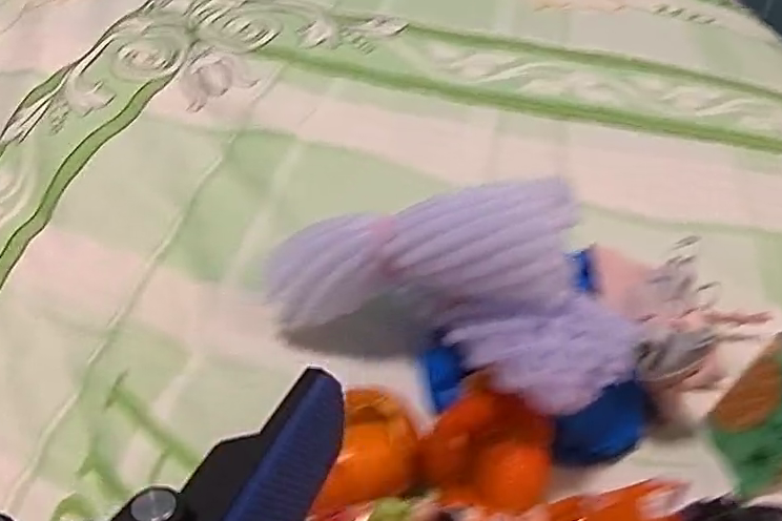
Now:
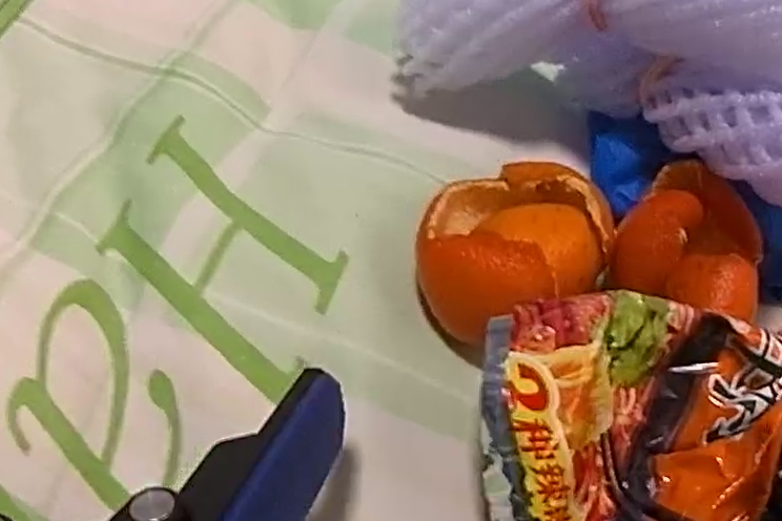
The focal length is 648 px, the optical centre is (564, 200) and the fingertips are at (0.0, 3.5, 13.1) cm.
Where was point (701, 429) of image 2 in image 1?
out of view
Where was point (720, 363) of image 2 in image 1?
out of view
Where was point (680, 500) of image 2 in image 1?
out of view
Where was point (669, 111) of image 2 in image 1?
[458, 337]
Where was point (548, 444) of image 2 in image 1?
out of view
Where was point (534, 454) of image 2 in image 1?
out of view
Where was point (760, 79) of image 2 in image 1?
[518, 303]
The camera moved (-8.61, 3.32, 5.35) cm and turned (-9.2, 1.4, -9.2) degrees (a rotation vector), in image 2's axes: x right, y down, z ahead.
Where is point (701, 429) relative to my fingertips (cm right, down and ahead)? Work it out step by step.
In image 1: out of view, so can't triangulate
Depth ≈ 13.1 cm
Right of the camera ≈ 3.0 cm
Down from the camera ≈ 4.9 cm
From the fingertips = (right, down, depth) - fingertips = (3.0, 4.9, 13.1) - (0.0, 3.5, 13.1) = (3.0, 1.4, 0.0) cm
Between the fingers? maybe
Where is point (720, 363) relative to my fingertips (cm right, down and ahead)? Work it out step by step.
In image 1: out of view, so can't triangulate
Depth ≈ 13.8 cm
Right of the camera ≈ 3.5 cm
Down from the camera ≈ 3.6 cm
From the fingertips = (right, down, depth) - fingertips = (3.5, 3.6, 13.8) - (0.0, 3.5, 13.1) = (3.5, 0.1, 0.7) cm
Between the fingers? maybe
